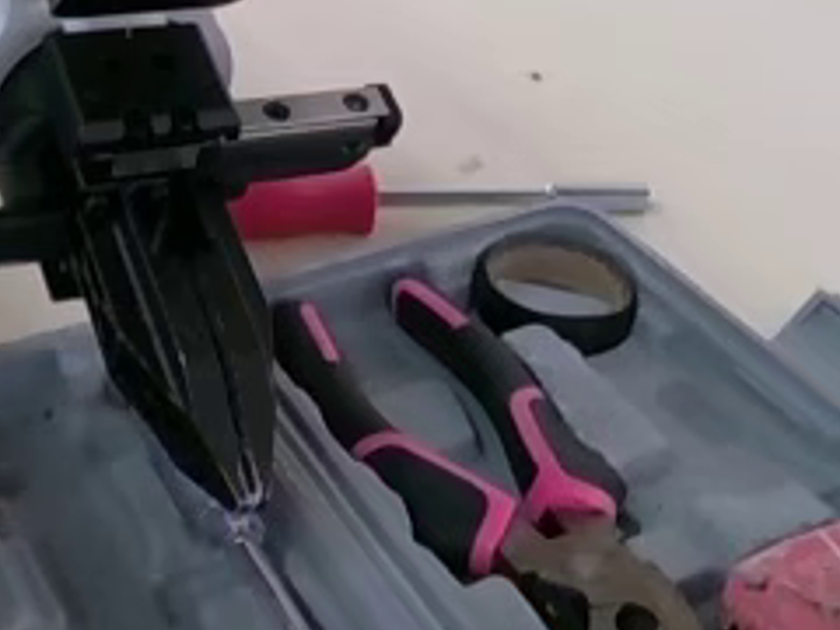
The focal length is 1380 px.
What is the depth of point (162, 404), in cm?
27.5
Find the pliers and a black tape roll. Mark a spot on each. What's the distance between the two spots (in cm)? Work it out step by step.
Pliers: pixel (547, 540), depth ≈ 28.3 cm
Black tape roll: pixel (533, 260), depth ≈ 36.5 cm
Gap across the image ≈ 6.4 cm
Depth gap = 36.5 − 28.3 = 8.2 cm
Total distance = √(gap across the image² + depth gap²) = √(6.4² + 8.2²) = 10.4 cm
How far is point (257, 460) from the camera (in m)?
0.27
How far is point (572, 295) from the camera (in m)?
0.36
